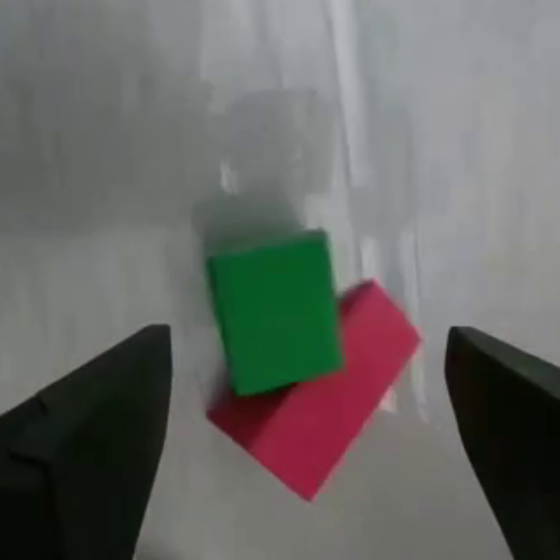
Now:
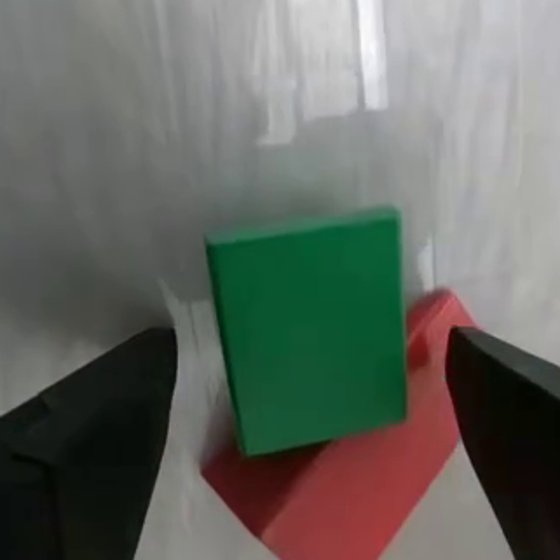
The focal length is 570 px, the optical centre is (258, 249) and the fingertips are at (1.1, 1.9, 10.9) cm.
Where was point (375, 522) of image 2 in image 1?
[329, 434]
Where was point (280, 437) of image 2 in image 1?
[260, 382]
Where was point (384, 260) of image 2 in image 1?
[316, 263]
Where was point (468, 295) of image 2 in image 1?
[384, 283]
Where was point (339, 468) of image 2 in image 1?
[303, 401]
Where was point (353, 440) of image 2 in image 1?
[311, 381]
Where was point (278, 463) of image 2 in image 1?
[260, 399]
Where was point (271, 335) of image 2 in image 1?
[248, 311]
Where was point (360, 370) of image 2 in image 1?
[308, 331]
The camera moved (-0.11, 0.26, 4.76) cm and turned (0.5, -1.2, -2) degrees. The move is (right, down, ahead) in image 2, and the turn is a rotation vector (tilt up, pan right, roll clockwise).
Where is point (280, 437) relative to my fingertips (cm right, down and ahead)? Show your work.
Match in image 1: (260, 382)
Lens distortion: small
Corrected for the turn = (260, 382) rotated by (-0.5, 1.2, 2) degrees = (267, 387)
Disparity in y = 387 - 437 = -50 px
Pixels from centre = 387 - 249 = 138 px
Depth = (focal length * move down - pixels from centre * move ahead) / disparity = (570 * 0.26 - 138 * 4.76) / (-50) = (148.2 - 656.88) / (-50) = -508.68 / (-50) = 10.2 cm
Right of the camera = (x - centre x) * depth / focal length = (280 - 258) * 10.2 / 570 = 0.4 cm
Down from the camera = (y - centre y) * depth / focal length = (437 - 249) * 10.2 / 570 = 3.4 cm
From the fingertips = (right, down, depth) - fingertips = (0.4, 3.4, 10.2) - (1.1, 1.9, 10.9) = (-0.7, 1.5, -0.7) cm
Between the fingers? maybe
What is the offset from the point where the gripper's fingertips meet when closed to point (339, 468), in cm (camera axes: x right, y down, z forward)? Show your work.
Match in image 1: (303, 401)
Lens distortion: small
Corrected for the turn = (303, 401) rotated by (-0.5, 1.2, 2) degrees = (310, 408)
Disparity in y = 408 - 468 = -60 px
Pixels from centre = 408 - 249 = 159 px
Depth = (focal length * move down - pixels from centre * move ahead) / disparity = (570 * 0.26 - 159 * 4.76) / (-60) = (148.2 - 756.84) / (-60) = -608.64 / (-60) = 10.1 cm
Right of the camera = (x - centre x) * depth / focal length = (339 - 258) * 10.1 / 570 = 1.4 cm
Down from the camera = (y - centre y) * depth / focal length = (468 - 249) * 10.1 / 570 = 3.9 cm
From the fingertips = (right, down, depth) - fingertips = (1.4, 3.9, 10.1) - (1.1, 1.9, 10.9) = (0.3, 2.0, -0.8) cm
Between the fingers? maybe
